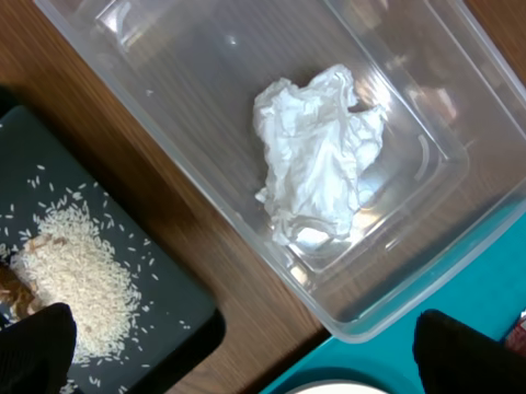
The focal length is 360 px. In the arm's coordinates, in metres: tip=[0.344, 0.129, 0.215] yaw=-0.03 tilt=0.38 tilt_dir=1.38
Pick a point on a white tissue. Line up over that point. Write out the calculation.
White tissue: pixel (322, 140)
Going straight down, the gripper lands at: (228, 215)
Offset right in the image ≈ 0.067 m
Offset up in the image ≈ 0.062 m
Image right, in the arm's axes = (cos(yaw), sin(yaw)) = (cos(-0.03), sin(-0.03)) = (1.000, -0.030)
Image up, in the arm's axes = (-sin(yaw), cos(yaw)) = (0.030, 1.000)
Move = offset right × image right + offset up × image up = 0.067 × (1.000, -0.030) + 0.062 × (0.030, 1.000) = (0.069, 0.060) m
Goal = tip + move = (0.344, 0.129) + (0.069, 0.060) = (0.413, 0.189) m
Distance to move = √(0.069² + 0.060²) = 0.091 m
Lined up already (within 0.02 m)? 0.091 ≥ 0.02, so no
